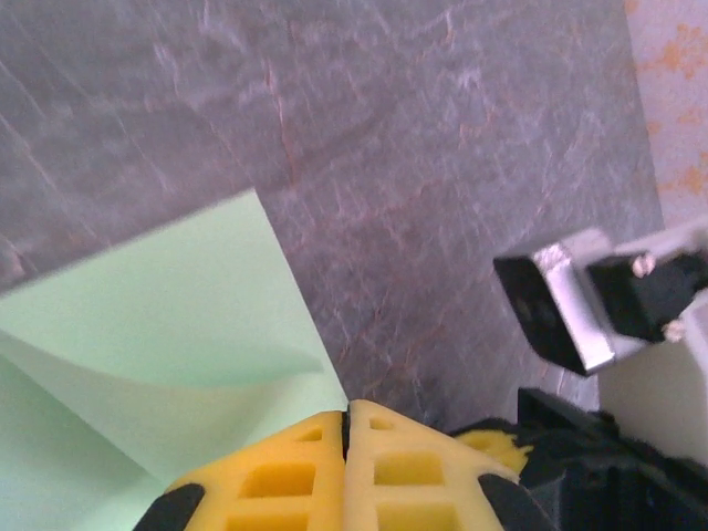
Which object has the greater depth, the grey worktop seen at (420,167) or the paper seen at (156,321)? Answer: The grey worktop is more distant.
